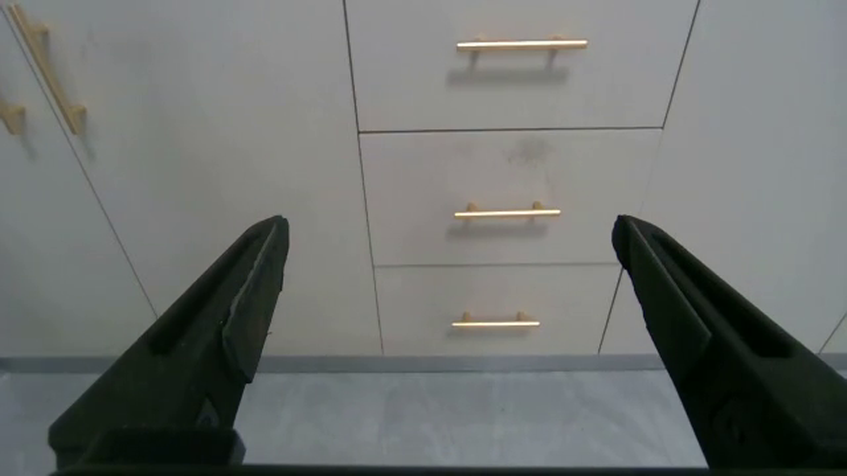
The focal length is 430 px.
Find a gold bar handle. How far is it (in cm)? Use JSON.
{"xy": [471, 213], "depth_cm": 61.7}
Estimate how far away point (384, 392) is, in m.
0.83
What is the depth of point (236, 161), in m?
0.58
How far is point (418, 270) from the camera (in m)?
0.69
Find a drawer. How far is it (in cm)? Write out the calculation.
Position in the image: (430, 87)
Endpoints: (352, 65), (678, 65)
Size in pixels = 678 - 352 = 326 px
Real size ≈ 38.7 cm
Distance from the camera = focal length * real size / size in pixels = 430 * 38.7 / 326 = 51.0 cm
